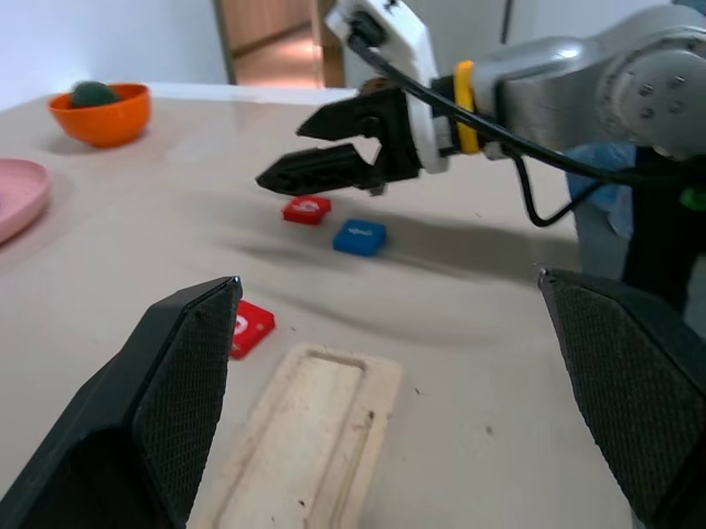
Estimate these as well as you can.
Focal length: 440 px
From the viewpoint of this photo, the spot at (584,384) is 8.2cm away.
Comparing the spot at (343,175) and the spot at (236,465), the smaller distance from the camera belongs to the spot at (236,465).
The spot at (234,443) has a depth from the camera of 18.6cm.
